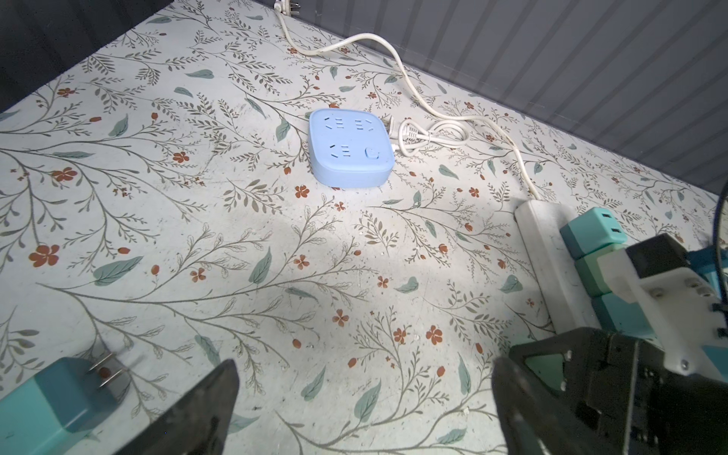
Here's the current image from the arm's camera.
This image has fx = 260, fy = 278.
Pointing the fingers straight at the blue square socket block at x=351, y=148 calls for a shift of 1.1 centimetres to the left and 3.2 centimetres up.
From the viewpoint of this photo, the blue square socket block at x=351, y=148 is 29.7 centimetres away.
